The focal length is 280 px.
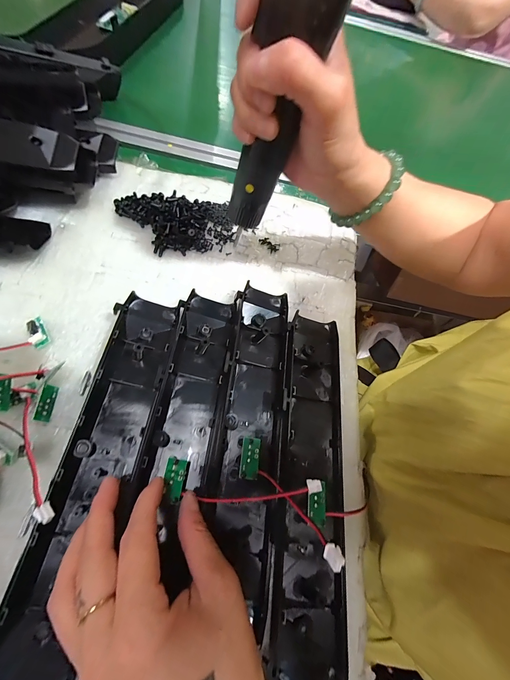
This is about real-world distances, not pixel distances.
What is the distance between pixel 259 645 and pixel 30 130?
0.471 m

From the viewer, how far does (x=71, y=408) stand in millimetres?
234

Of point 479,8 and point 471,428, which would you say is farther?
point 479,8

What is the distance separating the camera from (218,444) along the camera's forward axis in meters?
0.236

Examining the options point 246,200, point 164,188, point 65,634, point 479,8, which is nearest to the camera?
point 65,634

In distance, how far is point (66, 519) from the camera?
199 millimetres

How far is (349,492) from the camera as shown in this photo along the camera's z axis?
23.7 cm

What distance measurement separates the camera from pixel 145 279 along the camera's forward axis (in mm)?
297

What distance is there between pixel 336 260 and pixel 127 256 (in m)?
0.244

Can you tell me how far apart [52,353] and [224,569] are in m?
0.224

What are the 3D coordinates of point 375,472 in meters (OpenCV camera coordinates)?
(0.102, 0.112, 0.235)

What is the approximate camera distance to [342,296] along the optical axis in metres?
0.324

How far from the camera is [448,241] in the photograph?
0.266 metres

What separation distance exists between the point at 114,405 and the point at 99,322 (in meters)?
0.085

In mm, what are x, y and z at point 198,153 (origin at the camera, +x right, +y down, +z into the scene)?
(-82, -275, 408)

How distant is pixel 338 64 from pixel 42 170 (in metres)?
0.280

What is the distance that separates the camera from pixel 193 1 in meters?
0.660

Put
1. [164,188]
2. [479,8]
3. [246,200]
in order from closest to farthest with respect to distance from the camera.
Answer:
[246,200] < [164,188] < [479,8]

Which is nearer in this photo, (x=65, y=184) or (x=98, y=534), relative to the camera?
(x=98, y=534)

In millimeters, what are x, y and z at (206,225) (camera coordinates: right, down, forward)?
(-59, -140, 338)

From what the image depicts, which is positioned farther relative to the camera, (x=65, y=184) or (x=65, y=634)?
(x=65, y=184)

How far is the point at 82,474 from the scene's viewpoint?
21.2 cm

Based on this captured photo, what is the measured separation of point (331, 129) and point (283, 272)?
0.541 ft
